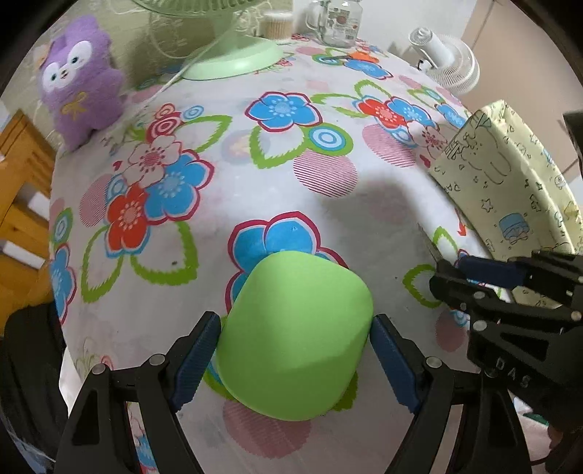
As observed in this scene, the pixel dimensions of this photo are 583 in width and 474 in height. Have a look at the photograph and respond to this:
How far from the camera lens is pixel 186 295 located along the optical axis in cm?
14.3

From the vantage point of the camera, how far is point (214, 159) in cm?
18.1

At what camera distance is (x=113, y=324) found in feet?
0.425

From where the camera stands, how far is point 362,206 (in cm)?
17.2

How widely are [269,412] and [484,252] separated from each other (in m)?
0.235

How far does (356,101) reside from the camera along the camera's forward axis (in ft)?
0.733

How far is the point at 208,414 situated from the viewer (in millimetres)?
117

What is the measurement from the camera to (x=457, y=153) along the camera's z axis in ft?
0.474

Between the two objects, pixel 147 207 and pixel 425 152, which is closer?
pixel 147 207

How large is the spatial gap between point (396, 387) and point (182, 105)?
0.336 metres

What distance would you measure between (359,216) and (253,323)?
11.4cm

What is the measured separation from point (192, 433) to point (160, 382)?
97 millimetres

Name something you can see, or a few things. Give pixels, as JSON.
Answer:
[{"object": "white fan", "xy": [448, 58]}, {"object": "purple plush toy", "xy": [82, 80]}, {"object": "glass jar", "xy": [342, 22]}]

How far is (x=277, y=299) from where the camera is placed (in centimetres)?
11.5

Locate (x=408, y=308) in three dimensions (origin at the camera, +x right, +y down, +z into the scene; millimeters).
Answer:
(86, 40, 148)

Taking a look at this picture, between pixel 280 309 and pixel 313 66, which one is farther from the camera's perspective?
pixel 313 66

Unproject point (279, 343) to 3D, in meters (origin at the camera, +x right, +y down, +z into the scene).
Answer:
(-0.007, 0.044, 0.105)

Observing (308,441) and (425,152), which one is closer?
(308,441)
